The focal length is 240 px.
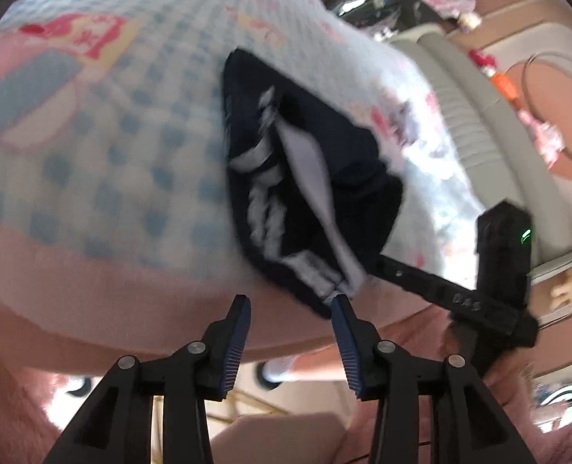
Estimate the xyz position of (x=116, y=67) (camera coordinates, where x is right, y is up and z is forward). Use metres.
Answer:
(-0.116, 0.113, 0.106)

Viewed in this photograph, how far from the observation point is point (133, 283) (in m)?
0.096

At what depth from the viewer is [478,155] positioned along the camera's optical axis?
2.411 ft

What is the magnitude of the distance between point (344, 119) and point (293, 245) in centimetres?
21.4

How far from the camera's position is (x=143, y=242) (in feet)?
0.341

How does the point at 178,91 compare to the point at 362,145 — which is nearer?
the point at 178,91

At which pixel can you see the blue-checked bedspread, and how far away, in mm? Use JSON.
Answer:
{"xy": [97, 154], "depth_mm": 89}

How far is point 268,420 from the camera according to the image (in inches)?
7.71

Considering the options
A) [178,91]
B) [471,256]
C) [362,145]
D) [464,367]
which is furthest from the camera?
[471,256]

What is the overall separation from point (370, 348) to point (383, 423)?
0.035 m

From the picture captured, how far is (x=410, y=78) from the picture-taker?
780mm

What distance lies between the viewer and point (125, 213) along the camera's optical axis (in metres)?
0.100

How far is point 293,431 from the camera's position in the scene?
7.73 inches

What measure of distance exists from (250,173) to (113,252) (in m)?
0.095

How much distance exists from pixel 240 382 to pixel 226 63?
27.12 inches

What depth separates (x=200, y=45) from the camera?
0.590ft

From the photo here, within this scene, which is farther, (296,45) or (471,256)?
(471,256)

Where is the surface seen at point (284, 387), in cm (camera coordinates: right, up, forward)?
(-0.7, -47.8, 63.6)
